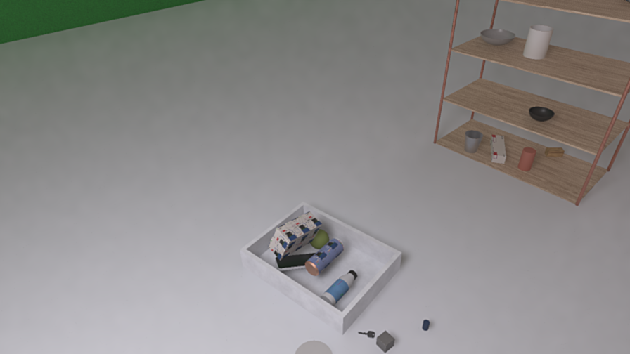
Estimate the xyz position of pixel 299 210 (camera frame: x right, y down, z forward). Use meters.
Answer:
(-0.055, 0.117, 1.480)

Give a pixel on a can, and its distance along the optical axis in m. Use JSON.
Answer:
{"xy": [324, 257], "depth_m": 1.279}

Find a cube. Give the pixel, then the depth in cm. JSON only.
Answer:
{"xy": [385, 341], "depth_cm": 109.6}

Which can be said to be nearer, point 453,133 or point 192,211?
point 192,211

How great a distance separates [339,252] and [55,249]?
971 mm

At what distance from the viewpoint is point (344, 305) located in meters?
1.23

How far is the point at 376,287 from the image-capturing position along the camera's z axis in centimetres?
122.7

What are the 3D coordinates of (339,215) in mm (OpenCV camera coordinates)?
(89, 140, 1553)

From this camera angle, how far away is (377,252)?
1345mm

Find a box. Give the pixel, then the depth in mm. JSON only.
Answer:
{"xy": [294, 235], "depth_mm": 1247}

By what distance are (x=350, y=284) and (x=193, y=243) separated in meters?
0.57

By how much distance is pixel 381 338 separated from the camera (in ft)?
3.62

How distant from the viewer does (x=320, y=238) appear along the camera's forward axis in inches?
53.95

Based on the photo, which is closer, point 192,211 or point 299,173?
point 192,211

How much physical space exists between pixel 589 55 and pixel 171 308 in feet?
5.63

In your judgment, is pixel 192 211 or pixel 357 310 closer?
pixel 357 310

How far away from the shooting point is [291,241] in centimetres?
123.5

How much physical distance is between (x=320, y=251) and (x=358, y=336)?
270mm

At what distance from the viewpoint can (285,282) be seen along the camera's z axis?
1221 millimetres

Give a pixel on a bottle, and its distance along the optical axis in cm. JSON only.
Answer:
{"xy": [339, 288], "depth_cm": 122.4}

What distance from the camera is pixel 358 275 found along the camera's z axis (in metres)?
1.32
